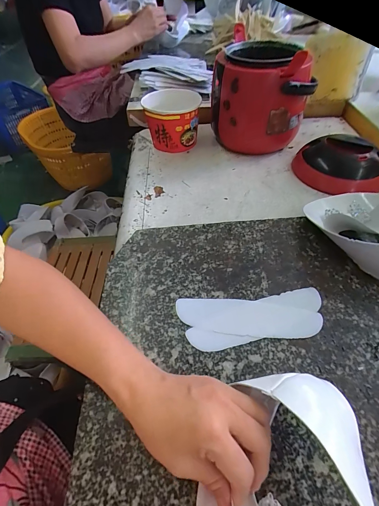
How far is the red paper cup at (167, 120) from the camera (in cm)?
58.8
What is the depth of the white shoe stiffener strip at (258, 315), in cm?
30.6
